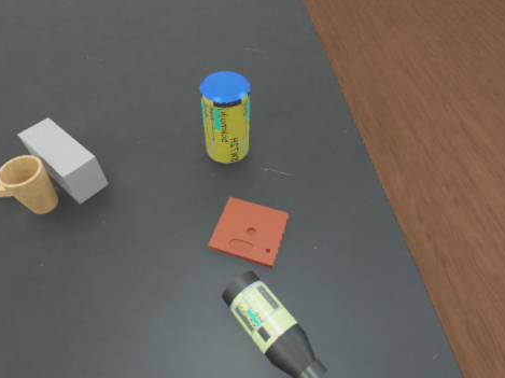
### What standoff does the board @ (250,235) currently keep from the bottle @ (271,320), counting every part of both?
25 millimetres

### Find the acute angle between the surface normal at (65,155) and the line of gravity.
0 degrees

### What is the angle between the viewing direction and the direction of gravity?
38 degrees

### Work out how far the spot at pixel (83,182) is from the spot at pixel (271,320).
306 millimetres

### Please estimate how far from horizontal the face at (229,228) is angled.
0 degrees

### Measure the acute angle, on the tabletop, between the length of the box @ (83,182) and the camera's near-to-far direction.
52 degrees

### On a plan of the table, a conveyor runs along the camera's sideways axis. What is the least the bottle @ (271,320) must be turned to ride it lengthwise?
51 degrees

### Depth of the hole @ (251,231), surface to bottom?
5 millimetres

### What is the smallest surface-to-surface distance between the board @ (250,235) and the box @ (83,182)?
179 millimetres

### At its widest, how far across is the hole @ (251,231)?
12 millimetres

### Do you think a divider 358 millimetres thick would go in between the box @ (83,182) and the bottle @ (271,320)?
no

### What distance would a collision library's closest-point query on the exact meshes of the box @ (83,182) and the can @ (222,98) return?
154 millimetres

